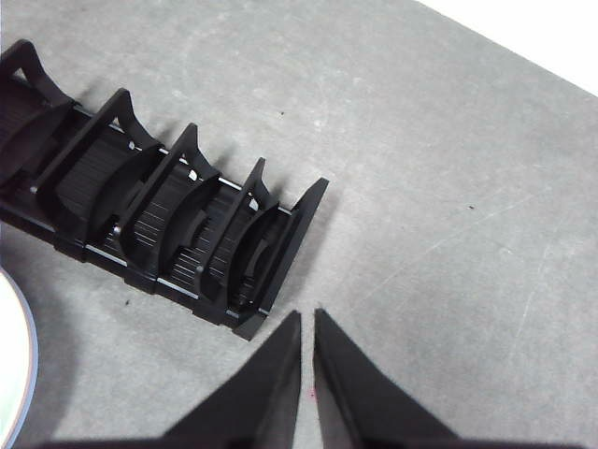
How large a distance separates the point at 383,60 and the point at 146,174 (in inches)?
12.63

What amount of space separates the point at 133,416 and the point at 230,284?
0.109 metres

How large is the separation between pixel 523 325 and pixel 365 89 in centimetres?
29.9

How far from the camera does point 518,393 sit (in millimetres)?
373

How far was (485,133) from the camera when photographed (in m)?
0.509

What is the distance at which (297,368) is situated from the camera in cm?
10.3

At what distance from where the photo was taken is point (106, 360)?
299mm

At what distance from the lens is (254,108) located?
43.0 centimetres

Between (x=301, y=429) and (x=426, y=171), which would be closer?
(x=301, y=429)

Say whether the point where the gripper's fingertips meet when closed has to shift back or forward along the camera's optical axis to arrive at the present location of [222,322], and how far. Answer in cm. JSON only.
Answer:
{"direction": "forward", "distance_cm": 20.2}

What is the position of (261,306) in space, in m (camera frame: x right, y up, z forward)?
(-0.029, -0.053, 0.266)

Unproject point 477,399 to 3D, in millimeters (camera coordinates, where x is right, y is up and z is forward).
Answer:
(146, -151, 361)

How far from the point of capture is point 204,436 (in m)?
0.066

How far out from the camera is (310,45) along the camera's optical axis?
0.492 meters

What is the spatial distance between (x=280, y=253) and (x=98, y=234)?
141 millimetres

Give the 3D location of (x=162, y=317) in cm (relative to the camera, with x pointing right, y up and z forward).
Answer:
(-11.0, -7.2, 32.2)

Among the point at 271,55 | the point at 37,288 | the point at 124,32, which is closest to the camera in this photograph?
the point at 37,288

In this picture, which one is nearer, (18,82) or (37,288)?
(37,288)

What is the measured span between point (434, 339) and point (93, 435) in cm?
27.3

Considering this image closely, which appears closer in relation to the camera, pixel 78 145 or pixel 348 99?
pixel 78 145

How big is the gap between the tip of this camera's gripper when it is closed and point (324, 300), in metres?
0.242

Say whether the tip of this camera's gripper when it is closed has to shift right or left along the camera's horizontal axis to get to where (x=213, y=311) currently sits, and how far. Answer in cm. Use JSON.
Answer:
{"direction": "left", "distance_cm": 7.0}

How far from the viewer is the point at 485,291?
0.410 m

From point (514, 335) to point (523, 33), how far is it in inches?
16.45

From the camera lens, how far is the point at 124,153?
35.5 cm

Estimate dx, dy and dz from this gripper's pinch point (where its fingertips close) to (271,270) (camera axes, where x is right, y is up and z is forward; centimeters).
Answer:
(-2.6, -0.4, 17.3)

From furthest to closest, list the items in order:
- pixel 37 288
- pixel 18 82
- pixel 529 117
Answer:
pixel 529 117, pixel 18 82, pixel 37 288
